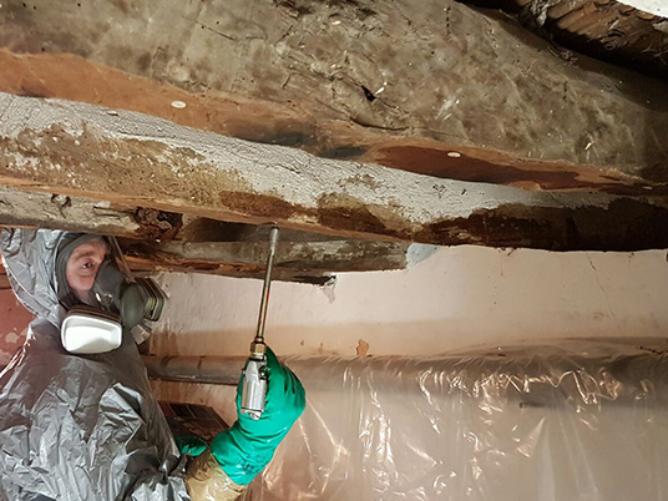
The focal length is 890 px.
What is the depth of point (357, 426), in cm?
169.6
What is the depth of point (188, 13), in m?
0.929
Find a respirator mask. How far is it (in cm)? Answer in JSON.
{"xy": [106, 303], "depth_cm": 173.7}
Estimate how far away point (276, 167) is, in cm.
128.5
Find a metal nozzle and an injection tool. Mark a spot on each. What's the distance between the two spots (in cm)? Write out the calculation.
Metal nozzle: pixel (267, 284), depth ≈ 140.9 cm
Injection tool: pixel (258, 348), depth ≈ 142.4 cm
Offset across the image ≈ 10.4 cm
Depth offset = 142.4 − 140.9 = 1.5 cm
Total distance = √(offset across the image² + depth offset²) = √(10.4² + 1.5²) = 10.5 cm
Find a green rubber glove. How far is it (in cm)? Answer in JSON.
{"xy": [263, 431], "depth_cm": 147.9}
